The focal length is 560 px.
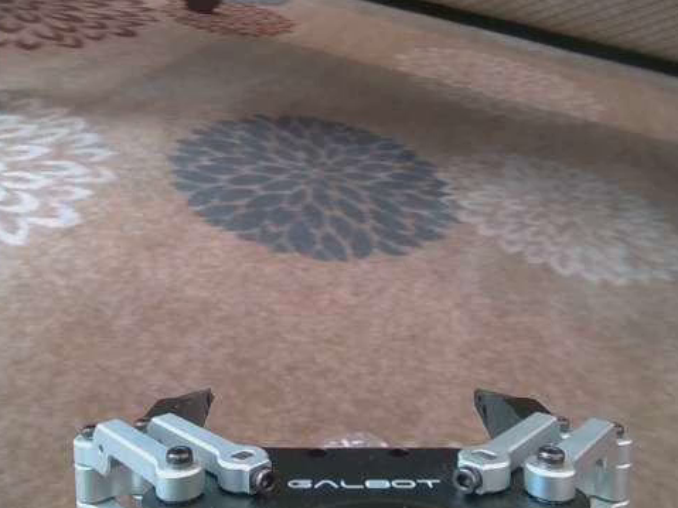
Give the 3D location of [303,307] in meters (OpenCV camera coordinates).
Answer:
(-0.034, 0.050, 0.517)

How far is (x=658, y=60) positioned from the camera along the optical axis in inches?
62.72

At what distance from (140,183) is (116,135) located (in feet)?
0.411

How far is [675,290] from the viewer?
0.659 meters

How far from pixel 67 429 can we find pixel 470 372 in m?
0.324

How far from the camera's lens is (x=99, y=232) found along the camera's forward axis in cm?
55.2

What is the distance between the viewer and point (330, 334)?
19.39 inches

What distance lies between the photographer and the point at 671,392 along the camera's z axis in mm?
511

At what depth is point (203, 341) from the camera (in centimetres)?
45.8

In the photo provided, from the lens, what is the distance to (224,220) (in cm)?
61.3

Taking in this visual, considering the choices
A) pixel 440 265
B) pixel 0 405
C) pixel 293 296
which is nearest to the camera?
pixel 0 405

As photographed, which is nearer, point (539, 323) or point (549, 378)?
point (549, 378)

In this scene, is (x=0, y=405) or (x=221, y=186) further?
(x=221, y=186)

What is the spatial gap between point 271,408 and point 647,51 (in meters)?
1.620

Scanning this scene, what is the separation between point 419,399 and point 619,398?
0.614 ft

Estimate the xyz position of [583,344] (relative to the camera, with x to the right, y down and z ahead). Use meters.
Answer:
(0.239, 0.089, 0.546)

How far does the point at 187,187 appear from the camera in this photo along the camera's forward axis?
65.1cm

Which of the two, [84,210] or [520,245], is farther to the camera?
[520,245]

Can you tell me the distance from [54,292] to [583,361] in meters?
0.487

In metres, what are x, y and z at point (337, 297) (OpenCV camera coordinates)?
(-0.002, 0.043, 0.538)

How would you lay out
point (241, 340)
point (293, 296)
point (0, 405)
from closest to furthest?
point (0, 405) < point (241, 340) < point (293, 296)

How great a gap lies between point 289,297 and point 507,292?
23.7 cm

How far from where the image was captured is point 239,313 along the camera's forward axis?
1.622 feet
